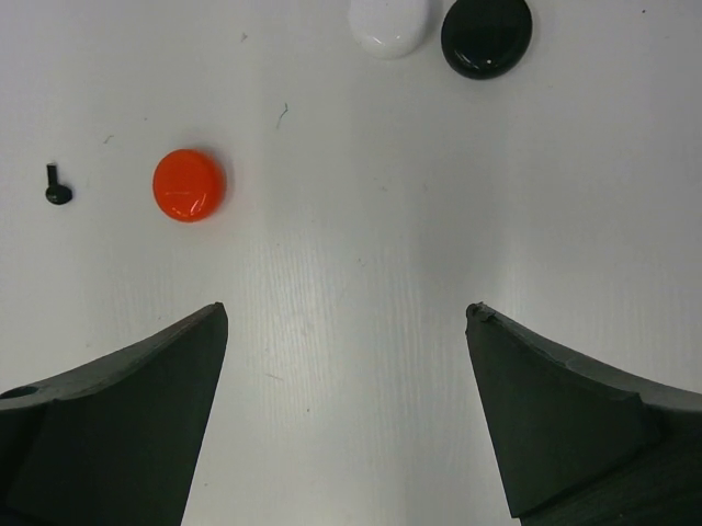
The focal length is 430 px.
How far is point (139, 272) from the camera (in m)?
0.316
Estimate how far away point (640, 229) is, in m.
0.243
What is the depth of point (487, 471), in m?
0.274
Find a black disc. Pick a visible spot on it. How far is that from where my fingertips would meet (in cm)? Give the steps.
Where the fingertips would meet: at (345, 312), depth ≈ 14.9 cm
Black disc: at (486, 33), depth ≈ 23.5 cm
Forward = object depth − fingertip depth = 23.5 − 14.9 = 8.6 cm
Right of the fingertips ≈ 7.7 cm
Down from the fingertips ≈ -14.5 cm
Distance = √(forward² + right² + down²) = √(8.6² + 7.7² + (-14.5)²) = 18.5 cm
